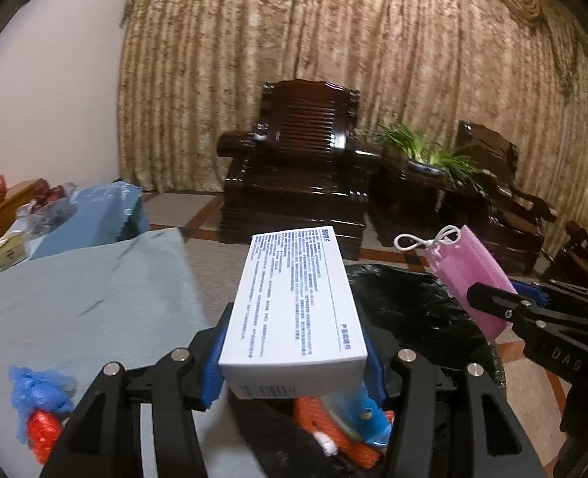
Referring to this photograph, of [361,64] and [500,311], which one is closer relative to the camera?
[500,311]

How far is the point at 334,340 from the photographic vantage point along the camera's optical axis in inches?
3.27

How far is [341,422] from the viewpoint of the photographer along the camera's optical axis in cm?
24.8

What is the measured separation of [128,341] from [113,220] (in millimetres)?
615

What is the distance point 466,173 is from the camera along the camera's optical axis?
1.309 metres

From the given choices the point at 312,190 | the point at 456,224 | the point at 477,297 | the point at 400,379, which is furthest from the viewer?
the point at 456,224

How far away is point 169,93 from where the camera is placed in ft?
5.549

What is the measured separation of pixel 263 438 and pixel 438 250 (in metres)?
0.202

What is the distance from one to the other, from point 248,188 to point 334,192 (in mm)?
441

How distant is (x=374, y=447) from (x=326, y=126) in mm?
1754

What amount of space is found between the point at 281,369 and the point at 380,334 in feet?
0.133

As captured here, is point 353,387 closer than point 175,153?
Yes

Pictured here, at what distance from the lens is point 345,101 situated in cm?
152.0

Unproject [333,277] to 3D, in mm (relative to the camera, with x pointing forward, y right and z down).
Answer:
(113, 18, 18)

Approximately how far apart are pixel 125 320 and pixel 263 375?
11.77 inches

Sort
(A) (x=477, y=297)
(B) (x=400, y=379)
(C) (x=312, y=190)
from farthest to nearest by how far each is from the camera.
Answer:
(C) (x=312, y=190), (A) (x=477, y=297), (B) (x=400, y=379)

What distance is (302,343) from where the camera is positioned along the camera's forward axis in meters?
0.083

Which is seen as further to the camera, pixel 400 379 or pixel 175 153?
pixel 175 153

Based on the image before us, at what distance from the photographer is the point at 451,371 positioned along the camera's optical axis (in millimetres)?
65

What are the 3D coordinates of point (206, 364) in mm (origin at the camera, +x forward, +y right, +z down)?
(71, -30, 42)

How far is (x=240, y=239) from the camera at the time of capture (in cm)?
138.6

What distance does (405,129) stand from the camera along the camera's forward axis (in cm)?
145.5

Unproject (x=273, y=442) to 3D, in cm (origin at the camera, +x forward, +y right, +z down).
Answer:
(14.5, -1.6, 16.1)
